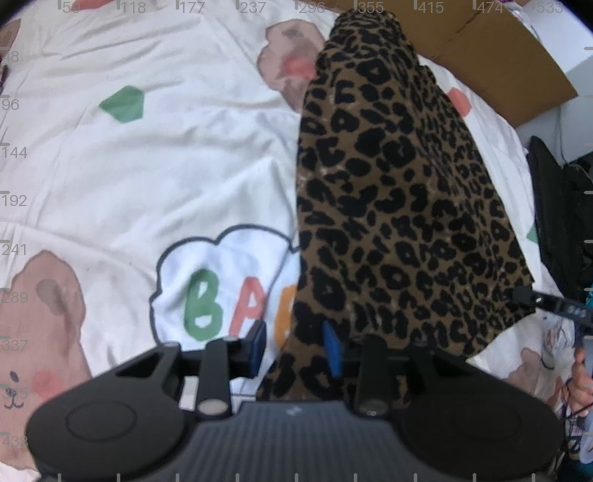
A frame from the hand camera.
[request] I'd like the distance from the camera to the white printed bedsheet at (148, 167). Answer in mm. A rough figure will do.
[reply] About 184 millimetres
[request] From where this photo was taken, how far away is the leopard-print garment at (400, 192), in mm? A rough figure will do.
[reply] About 209 millimetres
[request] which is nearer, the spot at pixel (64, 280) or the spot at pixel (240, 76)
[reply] The spot at pixel (64, 280)
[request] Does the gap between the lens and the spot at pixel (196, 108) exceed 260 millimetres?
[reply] Nope
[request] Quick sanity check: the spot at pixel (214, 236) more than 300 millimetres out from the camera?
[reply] Nope
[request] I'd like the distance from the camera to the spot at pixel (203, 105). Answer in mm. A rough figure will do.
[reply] About 203 millimetres
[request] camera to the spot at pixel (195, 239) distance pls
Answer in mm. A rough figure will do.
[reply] About 180 millimetres
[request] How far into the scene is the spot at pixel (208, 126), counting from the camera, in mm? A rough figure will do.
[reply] About 202 millimetres
